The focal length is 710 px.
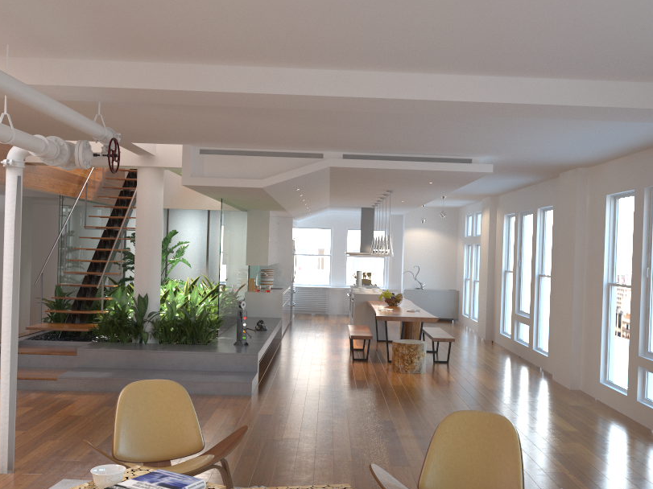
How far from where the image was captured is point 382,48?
4.17 meters

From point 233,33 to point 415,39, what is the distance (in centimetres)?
101

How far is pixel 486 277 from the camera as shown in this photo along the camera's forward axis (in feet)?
43.9

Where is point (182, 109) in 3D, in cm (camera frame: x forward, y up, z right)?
(583, 109, -116)

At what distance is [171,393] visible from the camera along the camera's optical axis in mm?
4612

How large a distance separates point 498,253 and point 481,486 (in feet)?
31.7

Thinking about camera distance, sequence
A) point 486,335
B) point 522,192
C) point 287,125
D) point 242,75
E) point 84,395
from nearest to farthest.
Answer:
1. point 242,75
2. point 287,125
3. point 84,395
4. point 522,192
5. point 486,335

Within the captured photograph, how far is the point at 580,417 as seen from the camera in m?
7.12

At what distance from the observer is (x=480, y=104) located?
4.81m

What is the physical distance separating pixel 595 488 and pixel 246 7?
3914 millimetres

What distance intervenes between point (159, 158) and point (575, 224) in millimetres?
5193

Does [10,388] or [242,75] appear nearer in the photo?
[242,75]

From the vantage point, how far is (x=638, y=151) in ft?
23.4

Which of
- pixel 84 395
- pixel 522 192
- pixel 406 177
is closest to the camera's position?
pixel 84 395

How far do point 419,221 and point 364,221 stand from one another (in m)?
2.56

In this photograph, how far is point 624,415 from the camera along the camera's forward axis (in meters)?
7.24

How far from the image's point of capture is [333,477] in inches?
198

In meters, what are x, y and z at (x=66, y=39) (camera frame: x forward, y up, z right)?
(4.25, 1.20, -1.52)

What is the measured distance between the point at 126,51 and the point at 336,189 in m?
6.48

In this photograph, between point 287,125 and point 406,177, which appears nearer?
point 287,125

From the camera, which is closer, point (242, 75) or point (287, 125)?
point (242, 75)

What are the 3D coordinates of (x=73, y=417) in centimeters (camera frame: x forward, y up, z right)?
(661, -159, -232)

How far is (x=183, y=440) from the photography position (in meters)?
4.47
